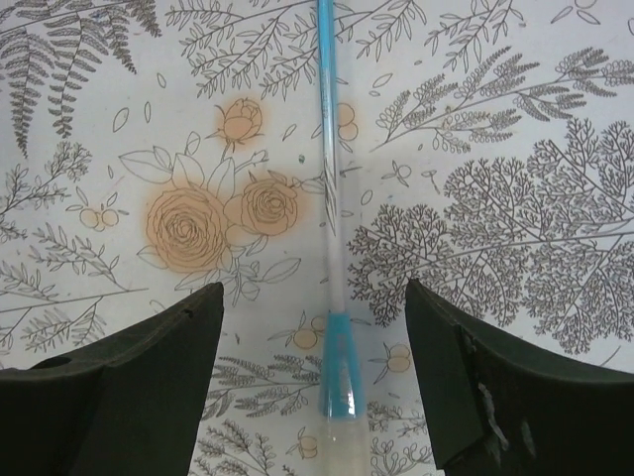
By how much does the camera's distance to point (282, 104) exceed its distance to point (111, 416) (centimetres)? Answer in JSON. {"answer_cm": 10.0}
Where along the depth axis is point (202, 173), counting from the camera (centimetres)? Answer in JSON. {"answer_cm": 17.8}
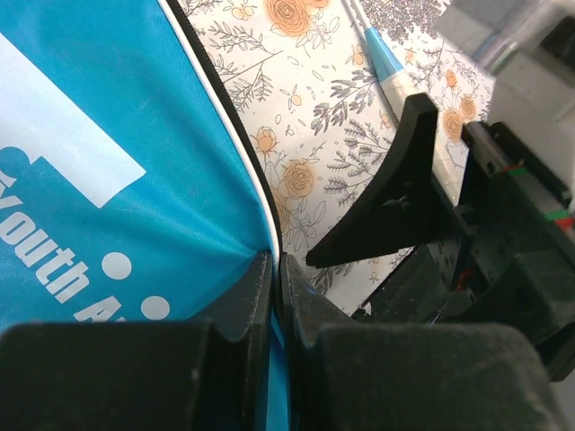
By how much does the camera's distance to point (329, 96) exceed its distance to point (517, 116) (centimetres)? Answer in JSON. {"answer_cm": 16.4}
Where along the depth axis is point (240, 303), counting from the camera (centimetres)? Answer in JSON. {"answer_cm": 9.0}
